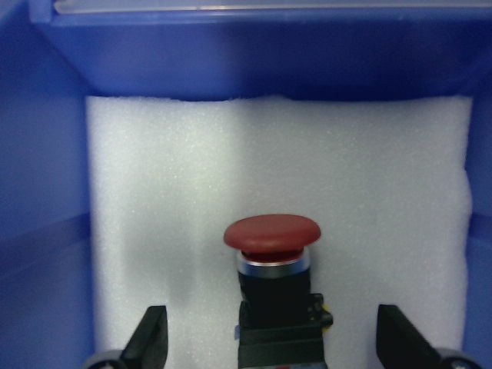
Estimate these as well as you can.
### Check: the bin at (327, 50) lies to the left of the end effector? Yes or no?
No.

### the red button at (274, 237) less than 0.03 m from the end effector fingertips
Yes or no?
No.

